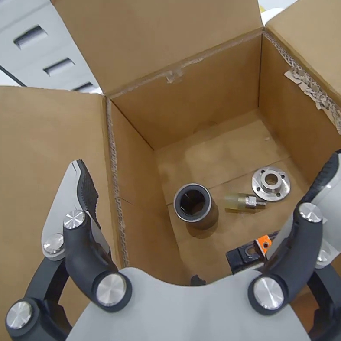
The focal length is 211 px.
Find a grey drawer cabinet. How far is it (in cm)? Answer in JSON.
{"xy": [27, 33], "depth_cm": 65.4}
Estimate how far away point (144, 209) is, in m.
0.26
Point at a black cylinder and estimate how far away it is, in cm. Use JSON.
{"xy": [195, 205], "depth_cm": 31.9}
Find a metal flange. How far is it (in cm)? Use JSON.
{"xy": [270, 182], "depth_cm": 33.1}
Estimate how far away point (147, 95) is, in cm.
31.0
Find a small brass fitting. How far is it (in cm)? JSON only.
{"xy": [240, 202], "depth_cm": 31.3}
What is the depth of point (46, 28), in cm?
65.3
